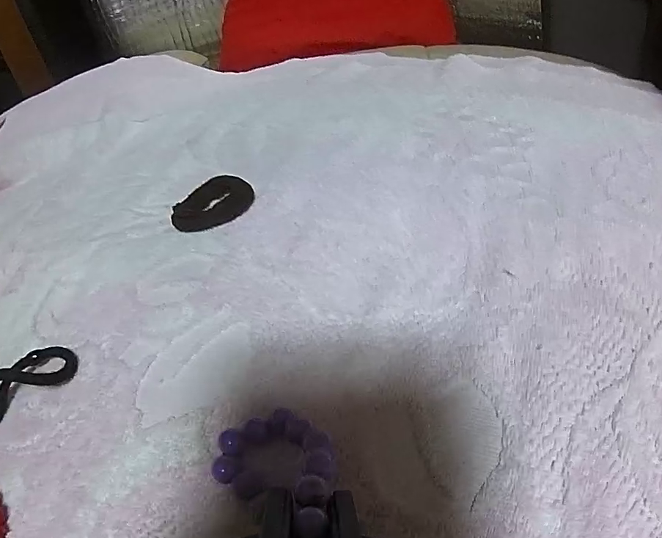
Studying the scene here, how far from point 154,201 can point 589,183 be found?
0.271 metres

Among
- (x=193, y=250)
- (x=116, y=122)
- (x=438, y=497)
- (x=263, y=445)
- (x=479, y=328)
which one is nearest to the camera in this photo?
(x=438, y=497)

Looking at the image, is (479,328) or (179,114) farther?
(179,114)

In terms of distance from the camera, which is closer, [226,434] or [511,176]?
[226,434]

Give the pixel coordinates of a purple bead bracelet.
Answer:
(274, 463)

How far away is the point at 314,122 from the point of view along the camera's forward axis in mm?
336

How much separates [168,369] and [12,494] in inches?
3.62

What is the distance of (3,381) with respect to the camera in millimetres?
182

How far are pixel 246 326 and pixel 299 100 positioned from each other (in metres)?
0.275

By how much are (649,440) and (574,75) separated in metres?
0.379

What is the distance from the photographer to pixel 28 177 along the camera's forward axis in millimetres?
574

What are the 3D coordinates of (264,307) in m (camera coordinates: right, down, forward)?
(-0.028, 0.016, 0.190)

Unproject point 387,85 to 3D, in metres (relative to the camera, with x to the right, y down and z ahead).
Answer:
(0.051, -0.167, 0.381)

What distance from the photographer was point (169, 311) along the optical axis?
0.198 meters

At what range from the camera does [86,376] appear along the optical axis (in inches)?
7.08

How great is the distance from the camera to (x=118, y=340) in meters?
0.192

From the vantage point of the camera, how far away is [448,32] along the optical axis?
66.1 centimetres

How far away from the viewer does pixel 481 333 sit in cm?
16.2
